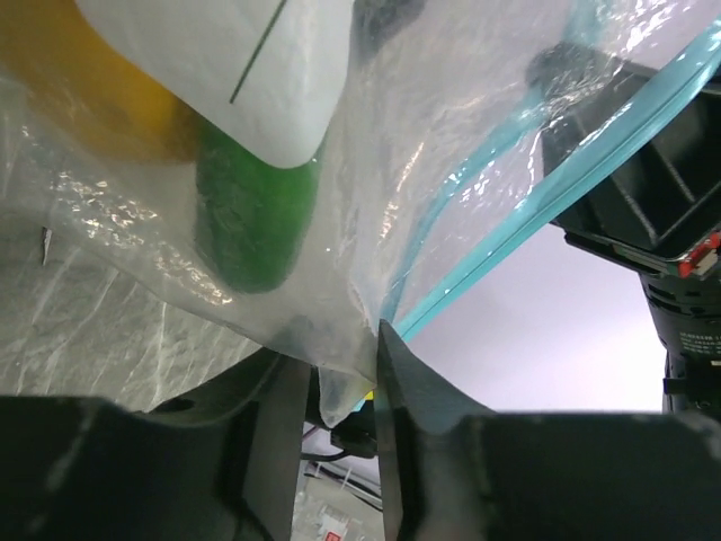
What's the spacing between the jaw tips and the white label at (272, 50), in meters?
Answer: around 0.108 meters
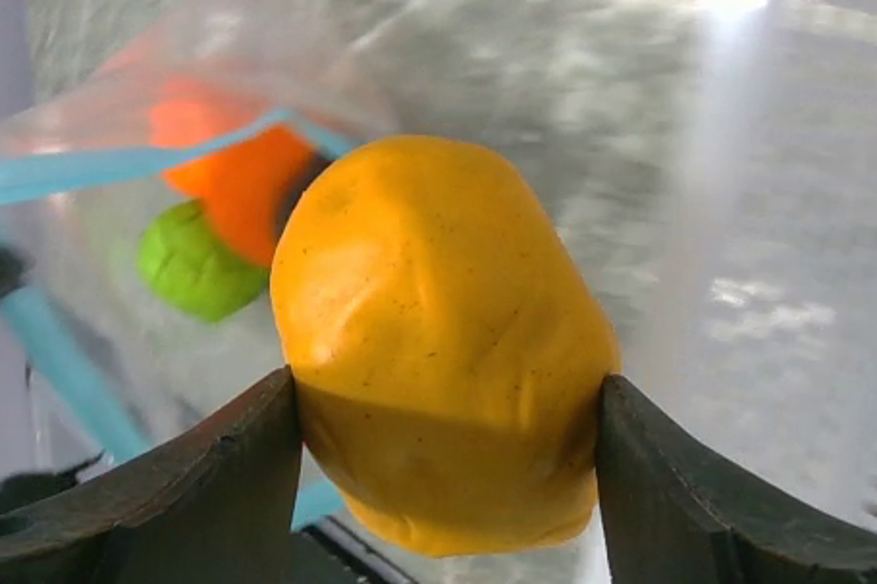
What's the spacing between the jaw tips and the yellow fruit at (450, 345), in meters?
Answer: around 0.028 meters
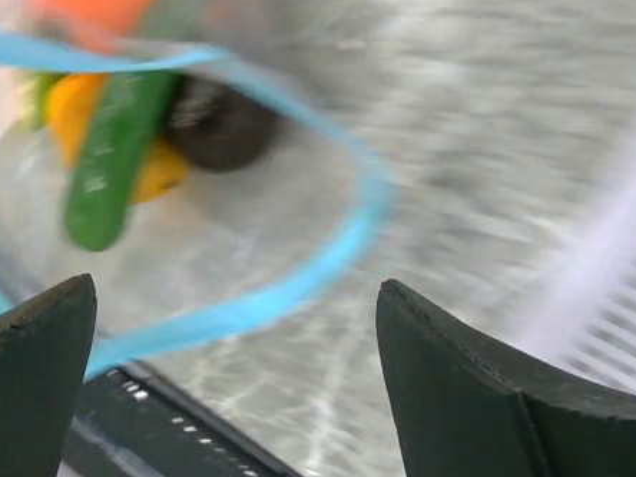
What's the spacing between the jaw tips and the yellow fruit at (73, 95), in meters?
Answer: around 0.178 meters
